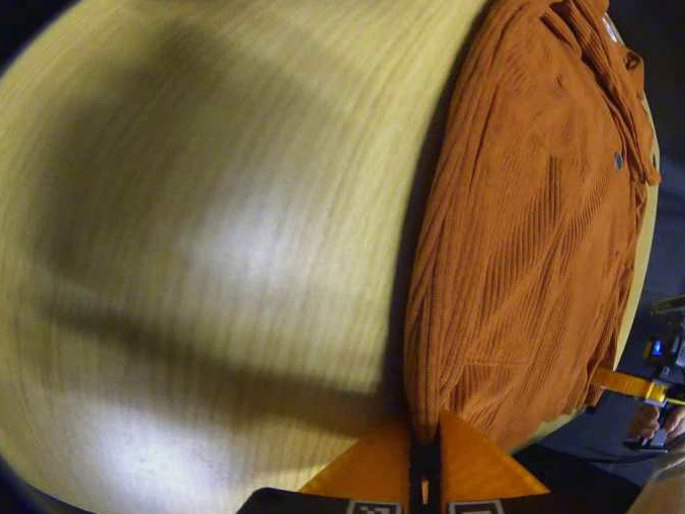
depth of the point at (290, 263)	9.6 centimeters
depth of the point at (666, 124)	37.0 centimeters
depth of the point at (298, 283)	9.9 centimeters
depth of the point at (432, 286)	10.8 centimeters
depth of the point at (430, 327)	10.8 centimeters
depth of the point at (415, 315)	11.0 centimeters
